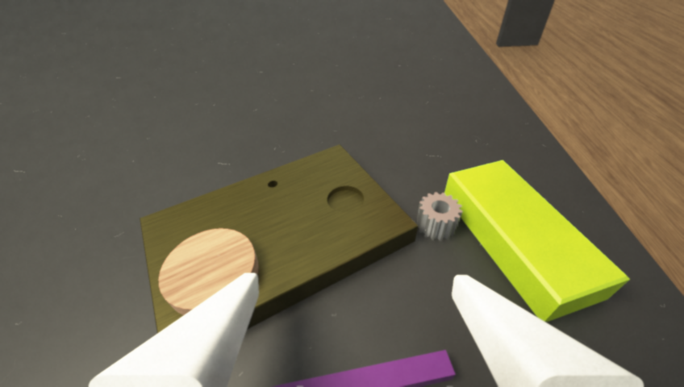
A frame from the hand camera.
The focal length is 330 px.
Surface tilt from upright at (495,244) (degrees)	0°
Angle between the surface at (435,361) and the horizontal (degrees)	0°
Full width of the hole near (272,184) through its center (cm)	0.6 cm
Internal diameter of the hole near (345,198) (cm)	2.2 cm
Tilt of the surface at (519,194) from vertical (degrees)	90°
